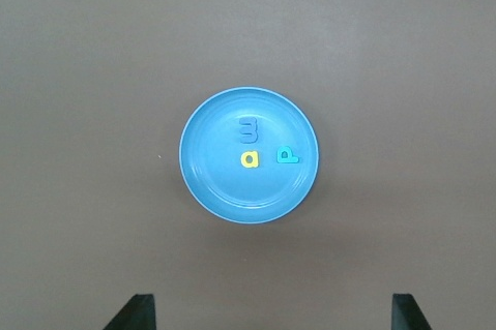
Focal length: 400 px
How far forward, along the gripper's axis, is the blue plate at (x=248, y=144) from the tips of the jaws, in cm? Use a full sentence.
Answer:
The gripper's remaining advance to be level with the blue plate at (x=248, y=144) is 42.5 cm.
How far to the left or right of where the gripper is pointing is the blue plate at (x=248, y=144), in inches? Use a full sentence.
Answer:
The lateral move that lines the hand up with the blue plate at (x=248, y=144) is 2.6 in left.
